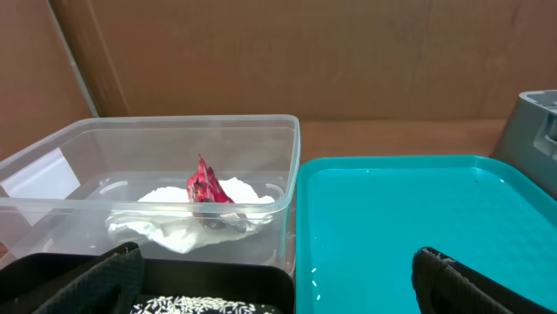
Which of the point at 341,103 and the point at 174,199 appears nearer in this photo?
the point at 174,199

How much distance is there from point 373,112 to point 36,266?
0.577 m

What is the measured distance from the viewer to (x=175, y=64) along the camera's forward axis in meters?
0.604

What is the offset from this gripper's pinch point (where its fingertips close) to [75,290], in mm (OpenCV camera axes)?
(-46, -3, -31)

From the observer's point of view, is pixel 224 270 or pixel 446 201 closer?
pixel 224 270

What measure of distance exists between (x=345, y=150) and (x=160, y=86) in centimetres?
43.7

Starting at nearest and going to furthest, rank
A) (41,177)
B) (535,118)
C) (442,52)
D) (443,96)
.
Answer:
(41,177)
(535,118)
(442,52)
(443,96)

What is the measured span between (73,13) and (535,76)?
91.9 cm

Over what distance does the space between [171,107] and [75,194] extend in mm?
328

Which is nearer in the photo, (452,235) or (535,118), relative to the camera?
(452,235)

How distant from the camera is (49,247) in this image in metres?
0.317

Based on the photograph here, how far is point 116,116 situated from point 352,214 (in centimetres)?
63.7

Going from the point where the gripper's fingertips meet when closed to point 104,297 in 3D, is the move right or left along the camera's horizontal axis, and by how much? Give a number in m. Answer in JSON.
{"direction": "left", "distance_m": 0.047}

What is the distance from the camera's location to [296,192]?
0.372 meters

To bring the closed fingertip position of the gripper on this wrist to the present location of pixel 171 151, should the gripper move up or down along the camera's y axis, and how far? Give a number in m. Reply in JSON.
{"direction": "up", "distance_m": 0.043}

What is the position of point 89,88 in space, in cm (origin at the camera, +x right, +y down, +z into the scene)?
(-45.8, -16.7, 67.3)

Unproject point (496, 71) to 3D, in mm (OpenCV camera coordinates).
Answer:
(405, -160, 522)

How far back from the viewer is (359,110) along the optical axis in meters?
0.597

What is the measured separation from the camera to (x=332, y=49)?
1.770ft

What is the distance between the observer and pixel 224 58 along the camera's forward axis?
0.579m

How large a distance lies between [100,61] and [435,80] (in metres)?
0.713

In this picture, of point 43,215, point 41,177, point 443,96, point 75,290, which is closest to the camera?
point 75,290

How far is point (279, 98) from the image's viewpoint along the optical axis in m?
0.609

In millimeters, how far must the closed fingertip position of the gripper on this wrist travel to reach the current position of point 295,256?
203

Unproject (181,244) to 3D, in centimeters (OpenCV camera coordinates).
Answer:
(-9.4, 8.3, 27.0)

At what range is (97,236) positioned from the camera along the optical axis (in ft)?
0.897

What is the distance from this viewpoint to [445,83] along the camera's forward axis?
544 mm
